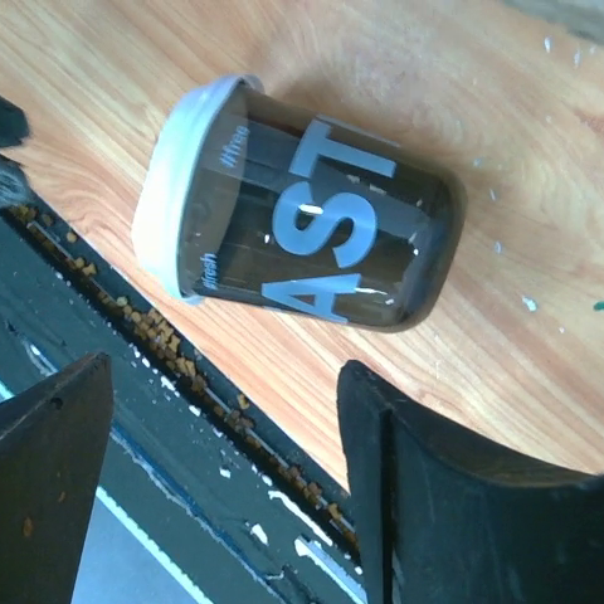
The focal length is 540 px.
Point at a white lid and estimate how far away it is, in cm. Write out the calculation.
Position in the image: (174, 160)
Opposite edges: (160, 281), (218, 79)
Apparent size = √((218 − 160)² + (281 − 79)²) = 210 px
Physical size ≈ 7.2 cm
Distance = focal length × physical size / apparent size = 540 × 7.2 / 210 = 18.5 cm
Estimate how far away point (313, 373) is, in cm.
27.5
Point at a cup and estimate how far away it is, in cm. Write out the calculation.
Position in the image: (300, 219)
Opposite edges: (150, 162), (444, 275)
Apparent size = √((444 − 150)² + (275 − 162)²) = 315 px
Physical size ≈ 10.4 cm
Distance = focal length × physical size / apparent size = 540 × 10.4 / 315 = 17.8 cm
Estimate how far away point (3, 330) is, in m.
0.38
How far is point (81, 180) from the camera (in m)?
0.31
